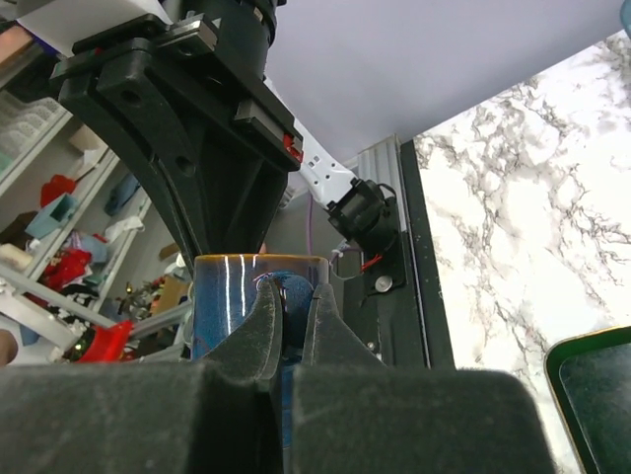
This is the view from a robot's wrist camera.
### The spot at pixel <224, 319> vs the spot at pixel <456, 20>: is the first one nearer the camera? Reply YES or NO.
YES

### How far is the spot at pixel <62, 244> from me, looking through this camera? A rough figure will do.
1967 mm

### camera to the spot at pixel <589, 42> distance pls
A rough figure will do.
668 mm

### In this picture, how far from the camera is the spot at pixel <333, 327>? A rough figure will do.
97 mm

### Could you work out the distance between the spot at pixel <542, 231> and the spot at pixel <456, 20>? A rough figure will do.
400 mm

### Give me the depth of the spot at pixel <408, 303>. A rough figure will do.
567 mm

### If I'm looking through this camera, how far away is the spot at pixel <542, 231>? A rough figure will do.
506 mm

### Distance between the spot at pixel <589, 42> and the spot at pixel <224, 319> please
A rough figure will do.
815 mm

